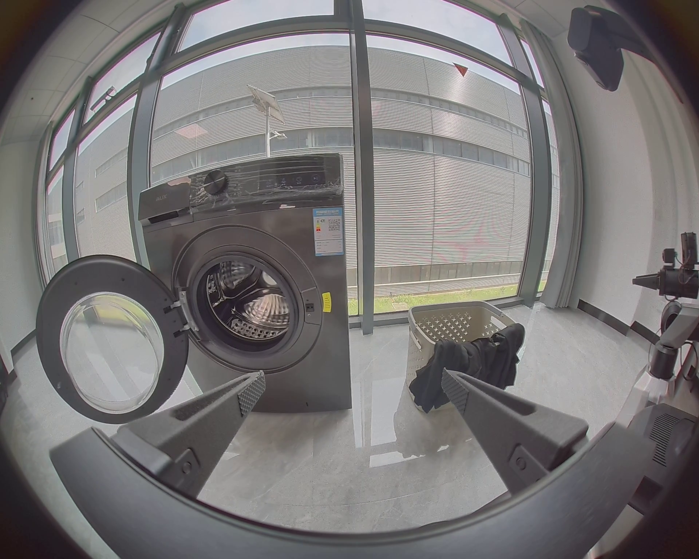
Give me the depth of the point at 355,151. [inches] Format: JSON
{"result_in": 34}
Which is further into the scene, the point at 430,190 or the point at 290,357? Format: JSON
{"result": "point at 430,190"}
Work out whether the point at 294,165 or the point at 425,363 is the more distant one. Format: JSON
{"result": "point at 425,363"}
